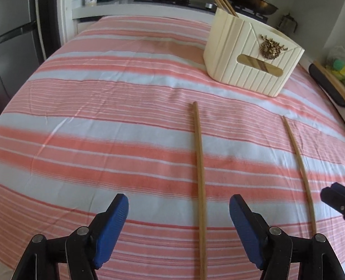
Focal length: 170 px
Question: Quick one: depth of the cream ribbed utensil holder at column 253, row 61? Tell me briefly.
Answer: That's 24.5 cm.

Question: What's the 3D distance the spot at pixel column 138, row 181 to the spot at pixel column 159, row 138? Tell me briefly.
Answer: Looks like 5.6 cm.

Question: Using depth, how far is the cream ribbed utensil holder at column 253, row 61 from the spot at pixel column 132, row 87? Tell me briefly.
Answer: About 20.4 cm apart.

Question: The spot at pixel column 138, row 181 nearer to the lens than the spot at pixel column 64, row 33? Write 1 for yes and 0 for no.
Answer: 1

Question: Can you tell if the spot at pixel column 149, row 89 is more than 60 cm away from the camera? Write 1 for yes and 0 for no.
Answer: 0

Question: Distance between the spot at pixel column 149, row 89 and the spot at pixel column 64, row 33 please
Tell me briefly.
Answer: Roughly 62.6 cm.

